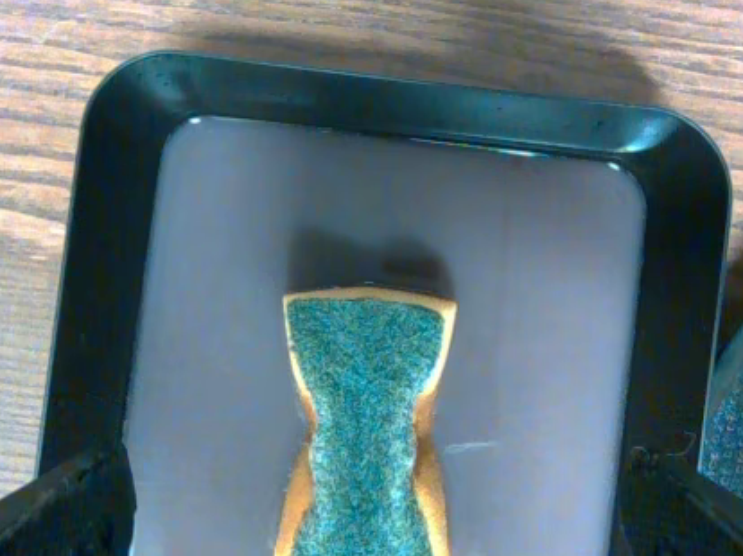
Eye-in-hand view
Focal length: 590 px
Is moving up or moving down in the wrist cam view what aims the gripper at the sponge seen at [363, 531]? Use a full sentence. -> Per the wrist feed, pointing the jaws at the sponge seen at [363, 531] needs a move down.
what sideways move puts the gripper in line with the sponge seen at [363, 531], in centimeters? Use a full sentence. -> With respect to the gripper tips, the lateral displacement of the sponge seen at [363, 531] is 0.4 centimeters left.
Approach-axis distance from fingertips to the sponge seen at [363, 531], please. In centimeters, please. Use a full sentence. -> Along the gripper's pointing direction, the sponge seen at [363, 531] lies ahead of the fingertips by 4.8 centimeters.
